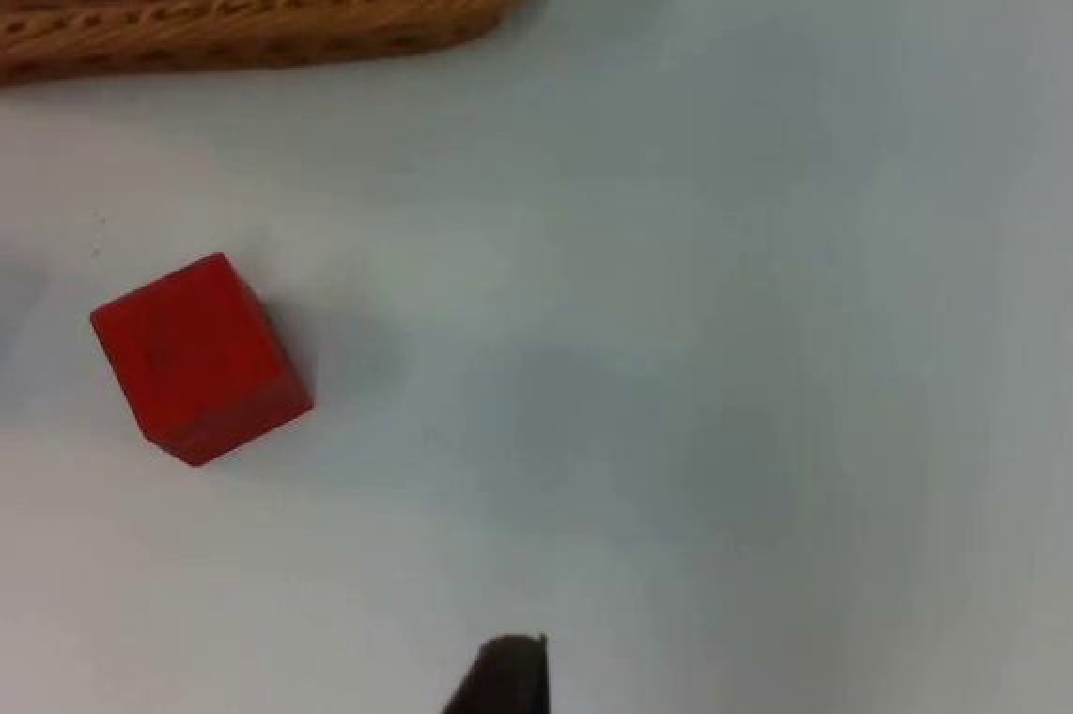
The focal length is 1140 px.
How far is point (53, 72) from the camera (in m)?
0.452
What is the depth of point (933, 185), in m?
0.454
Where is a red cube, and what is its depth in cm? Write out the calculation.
Pixel: (198, 356)
Endpoints: (160, 279), (242, 444)
Span in the image = sqrt((242 - 160)**2 + (444 - 279)**2) = 184 px
True span ~ 6.5 cm
Depth = focal length * true span / span in the image = 1140 * 6.5 / 184 = 40.3 cm
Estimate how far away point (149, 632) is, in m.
0.404
